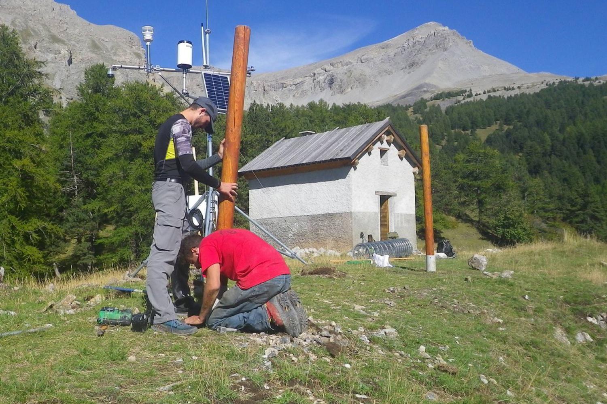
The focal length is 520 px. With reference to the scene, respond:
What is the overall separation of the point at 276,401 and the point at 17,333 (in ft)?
8.87

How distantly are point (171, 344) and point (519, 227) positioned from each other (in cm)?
5862

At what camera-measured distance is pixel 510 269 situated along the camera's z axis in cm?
1291

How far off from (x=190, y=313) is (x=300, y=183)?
18.1 m

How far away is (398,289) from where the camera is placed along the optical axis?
8.31 metres

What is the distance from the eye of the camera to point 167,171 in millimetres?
4961

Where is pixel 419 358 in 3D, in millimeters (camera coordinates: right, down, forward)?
(1087, 1476, 4918)

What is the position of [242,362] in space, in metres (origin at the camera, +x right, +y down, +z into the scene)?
(-0.46, 1.21, 3.95)

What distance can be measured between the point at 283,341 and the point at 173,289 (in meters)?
1.47

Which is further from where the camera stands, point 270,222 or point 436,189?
point 436,189

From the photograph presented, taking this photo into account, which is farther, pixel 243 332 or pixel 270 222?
pixel 270 222

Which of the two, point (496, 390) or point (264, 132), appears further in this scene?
point (264, 132)

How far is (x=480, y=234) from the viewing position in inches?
2542

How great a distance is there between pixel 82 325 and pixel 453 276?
7.53m

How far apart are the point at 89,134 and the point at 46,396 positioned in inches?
1649

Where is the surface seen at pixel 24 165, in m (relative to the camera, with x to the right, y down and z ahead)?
(-15.41, -2.04, 28.81)

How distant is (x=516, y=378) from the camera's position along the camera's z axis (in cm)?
511

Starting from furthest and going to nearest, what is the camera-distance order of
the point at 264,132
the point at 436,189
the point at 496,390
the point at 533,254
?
1. the point at 436,189
2. the point at 264,132
3. the point at 533,254
4. the point at 496,390

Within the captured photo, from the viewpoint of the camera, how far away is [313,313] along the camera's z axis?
5.97 metres

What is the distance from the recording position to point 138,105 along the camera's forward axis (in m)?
38.3

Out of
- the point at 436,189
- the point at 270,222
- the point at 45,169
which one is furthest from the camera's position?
the point at 436,189

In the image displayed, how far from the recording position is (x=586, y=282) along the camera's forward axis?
1092 centimetres

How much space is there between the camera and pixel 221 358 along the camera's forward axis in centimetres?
396
